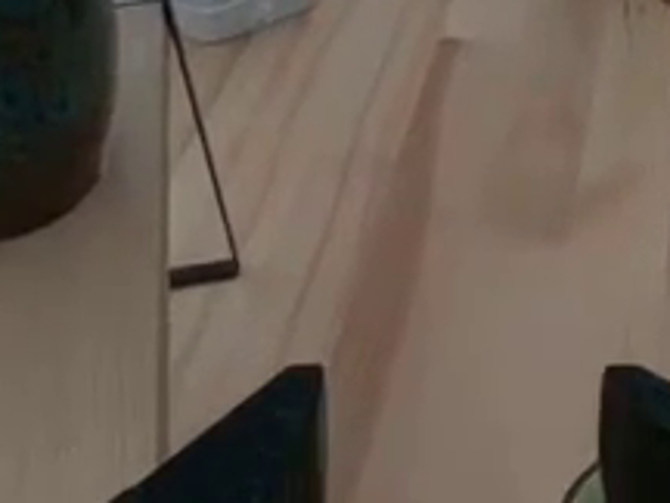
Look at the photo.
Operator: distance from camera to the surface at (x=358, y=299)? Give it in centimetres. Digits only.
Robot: 45.8
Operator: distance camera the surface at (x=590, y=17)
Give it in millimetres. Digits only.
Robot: 586
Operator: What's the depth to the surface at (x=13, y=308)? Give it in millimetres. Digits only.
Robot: 277
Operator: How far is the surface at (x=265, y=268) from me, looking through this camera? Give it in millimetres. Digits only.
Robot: 479
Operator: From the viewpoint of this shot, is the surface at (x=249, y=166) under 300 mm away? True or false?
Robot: false
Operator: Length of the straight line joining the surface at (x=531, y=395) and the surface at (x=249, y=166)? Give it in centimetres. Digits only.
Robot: 20.2
